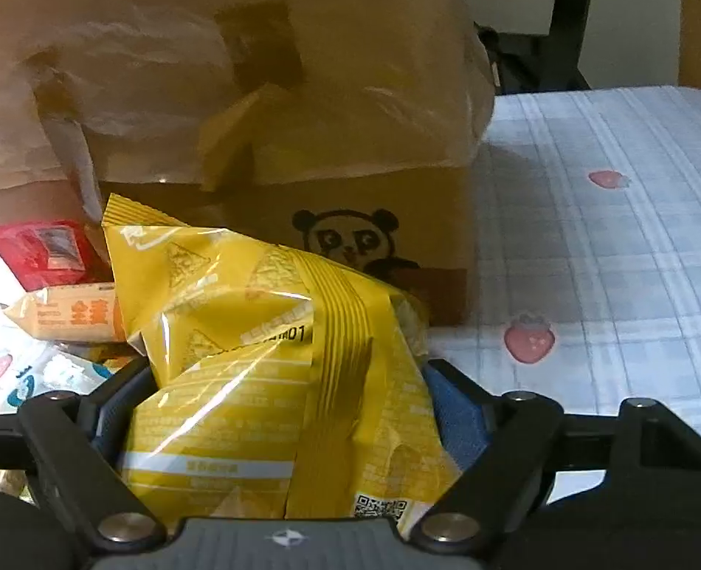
Compare the depth of the checked table located at [662, 261] and the cardboard box located at [219, 40]; which is closer to the camera? Answer: Comparing how far the checked table located at [662, 261] and the cardboard box located at [219, 40] are from the camera, the nearer is the cardboard box.
Out of the yellow snack bag located at [263, 372] and the surface at [510, 66], which one is the farther away? Answer: Between the yellow snack bag located at [263, 372] and the surface at [510, 66], the greater distance from the camera belongs to the surface at [510, 66].
Please compare the surface at [285, 31] and the surface at [527, 360] and say which is nearer to the camera. Answer: Of the surface at [285, 31] and the surface at [527, 360], the one in front from the camera's view is the surface at [285, 31].
Kindly provide the distance between the checked table located at [662, 261] and the yellow snack bag located at [263, 372]. Answer: The checked table located at [662, 261] and the yellow snack bag located at [263, 372] sit about 9.9 inches from each other.
Compare the depth of the surface at [458, 300] and the surface at [601, 170]. Which is farther? Answer: Of the pair the surface at [458, 300] and the surface at [601, 170], the one farther out is the surface at [601, 170].
Give me the depth of the surface at [29, 73]. Answer: The picture puts the surface at [29, 73] at a depth of 8.3 inches.
